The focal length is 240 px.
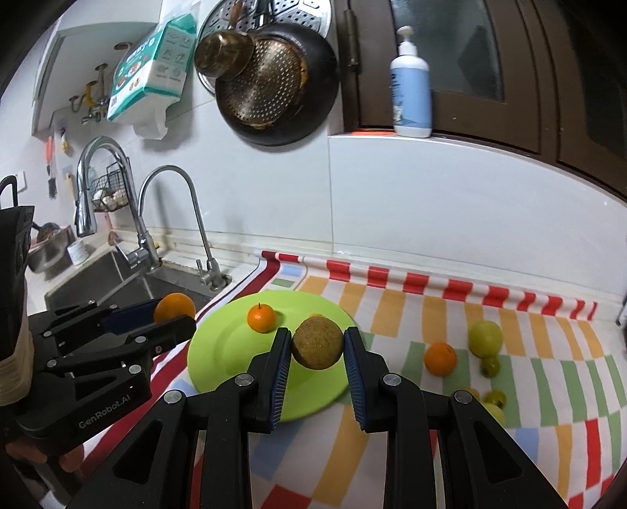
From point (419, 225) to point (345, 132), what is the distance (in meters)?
0.200

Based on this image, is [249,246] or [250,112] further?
[249,246]

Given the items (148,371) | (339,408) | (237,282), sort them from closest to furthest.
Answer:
(148,371), (339,408), (237,282)

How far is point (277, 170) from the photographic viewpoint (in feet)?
1.300

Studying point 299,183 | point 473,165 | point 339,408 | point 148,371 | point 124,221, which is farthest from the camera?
point 124,221

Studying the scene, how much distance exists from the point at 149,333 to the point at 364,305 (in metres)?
0.309

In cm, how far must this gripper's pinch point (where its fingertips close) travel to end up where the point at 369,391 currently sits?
6.0

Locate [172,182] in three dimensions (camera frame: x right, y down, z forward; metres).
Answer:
(-0.373, -0.225, 0.512)

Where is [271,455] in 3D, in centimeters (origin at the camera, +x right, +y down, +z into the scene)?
(-4.4, 18.0, 18.0)

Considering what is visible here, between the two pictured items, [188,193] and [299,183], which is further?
[188,193]

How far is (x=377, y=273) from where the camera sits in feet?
1.283

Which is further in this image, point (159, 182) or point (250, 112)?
point (159, 182)

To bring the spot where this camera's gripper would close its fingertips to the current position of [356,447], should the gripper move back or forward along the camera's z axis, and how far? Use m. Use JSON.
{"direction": "forward", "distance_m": 0.056}

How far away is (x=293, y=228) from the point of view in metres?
0.447

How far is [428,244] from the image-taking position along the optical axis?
361 millimetres

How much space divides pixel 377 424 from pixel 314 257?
380 millimetres

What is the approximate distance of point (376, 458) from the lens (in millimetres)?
172

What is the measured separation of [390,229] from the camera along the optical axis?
376 mm

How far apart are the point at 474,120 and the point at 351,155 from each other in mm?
229

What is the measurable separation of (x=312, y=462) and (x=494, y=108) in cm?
54.5

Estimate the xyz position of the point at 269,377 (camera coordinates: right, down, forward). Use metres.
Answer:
(-0.017, 0.038, 0.079)

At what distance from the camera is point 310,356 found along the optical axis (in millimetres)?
109

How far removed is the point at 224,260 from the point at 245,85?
378 mm

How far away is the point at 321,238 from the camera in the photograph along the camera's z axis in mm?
435

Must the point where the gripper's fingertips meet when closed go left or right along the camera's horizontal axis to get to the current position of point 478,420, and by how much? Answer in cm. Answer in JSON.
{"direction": "right", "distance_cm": 4.6}

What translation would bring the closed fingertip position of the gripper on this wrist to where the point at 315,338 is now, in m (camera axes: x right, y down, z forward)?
(-0.002, -0.004, -0.019)

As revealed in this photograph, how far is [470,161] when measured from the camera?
26.9cm
